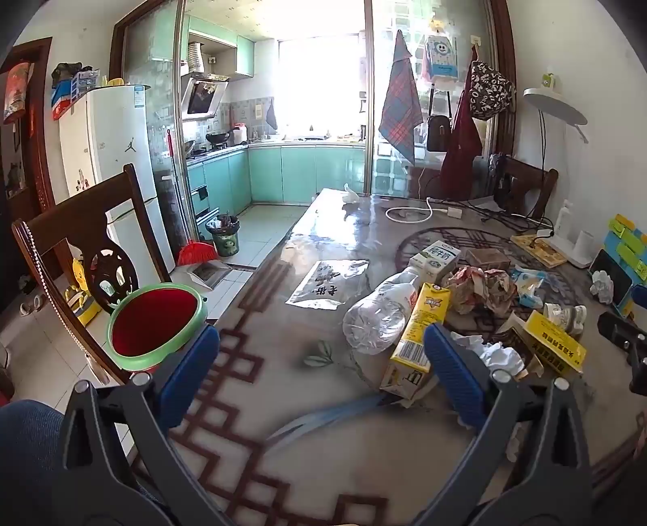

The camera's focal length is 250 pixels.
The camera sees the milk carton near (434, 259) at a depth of 376 millimeters.
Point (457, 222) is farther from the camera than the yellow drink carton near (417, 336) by 402 millimeters.
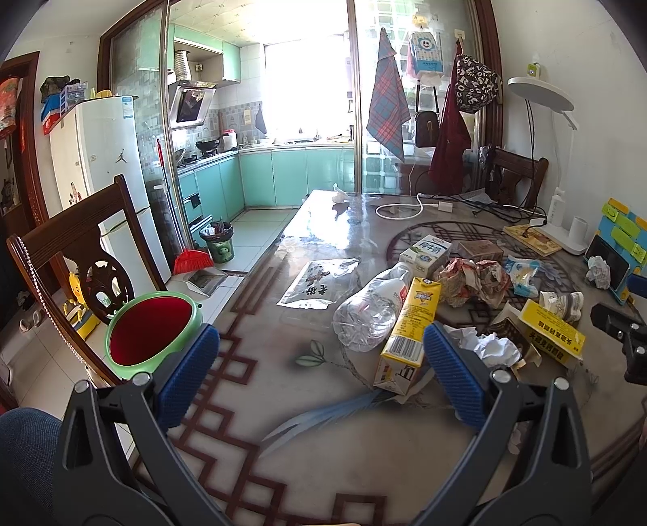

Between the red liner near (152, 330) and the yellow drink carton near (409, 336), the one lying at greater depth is the red liner.
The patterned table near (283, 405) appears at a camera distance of 213 millimeters.
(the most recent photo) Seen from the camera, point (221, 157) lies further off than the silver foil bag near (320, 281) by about 2015 millimeters.
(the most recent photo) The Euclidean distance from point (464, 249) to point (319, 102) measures 2988 millimeters.
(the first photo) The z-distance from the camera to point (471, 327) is 293 millimeters.
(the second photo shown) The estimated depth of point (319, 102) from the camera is 2720 millimeters.
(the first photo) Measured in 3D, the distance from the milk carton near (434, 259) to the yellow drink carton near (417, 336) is 197 millimeters.
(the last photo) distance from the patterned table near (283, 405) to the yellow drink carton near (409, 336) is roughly 140 millimeters
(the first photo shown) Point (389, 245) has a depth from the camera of 502 millimeters.
